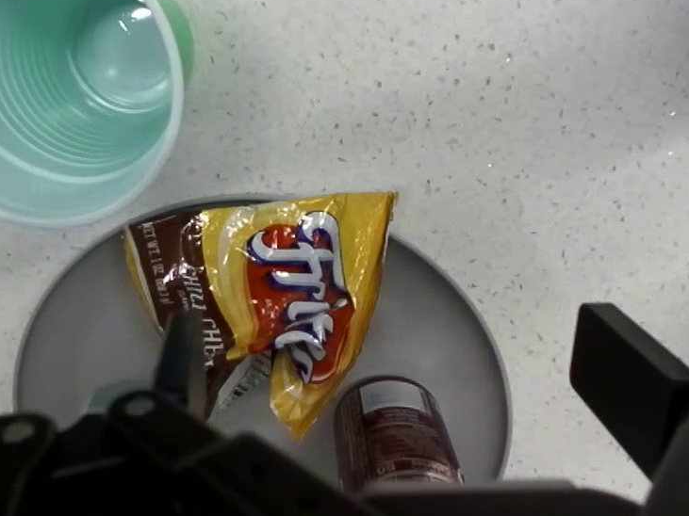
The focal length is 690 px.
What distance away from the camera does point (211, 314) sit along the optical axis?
325 millimetres

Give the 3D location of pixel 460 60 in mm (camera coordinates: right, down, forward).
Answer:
(50, -88, 314)

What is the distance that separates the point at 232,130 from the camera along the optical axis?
32.1cm

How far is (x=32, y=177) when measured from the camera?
23.4 cm

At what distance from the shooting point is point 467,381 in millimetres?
367

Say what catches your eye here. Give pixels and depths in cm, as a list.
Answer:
- plate [442, 321]: 35.4 cm
- snack bag [283, 294]: 31.9 cm

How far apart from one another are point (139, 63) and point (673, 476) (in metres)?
0.282

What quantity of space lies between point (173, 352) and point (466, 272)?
0.238 metres

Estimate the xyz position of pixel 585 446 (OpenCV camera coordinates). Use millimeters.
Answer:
(129, 102, 392)

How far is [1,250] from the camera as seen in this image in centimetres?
34.0

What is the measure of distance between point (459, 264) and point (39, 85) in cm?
21.2

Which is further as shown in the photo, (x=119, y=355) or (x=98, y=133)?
(x=119, y=355)

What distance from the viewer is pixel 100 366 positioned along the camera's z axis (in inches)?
14.27

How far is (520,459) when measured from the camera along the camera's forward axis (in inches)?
15.56

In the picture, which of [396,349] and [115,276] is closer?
[115,276]

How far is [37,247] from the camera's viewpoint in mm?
340

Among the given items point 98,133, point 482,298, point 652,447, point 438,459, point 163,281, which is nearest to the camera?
point 652,447

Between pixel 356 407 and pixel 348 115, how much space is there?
0.143m
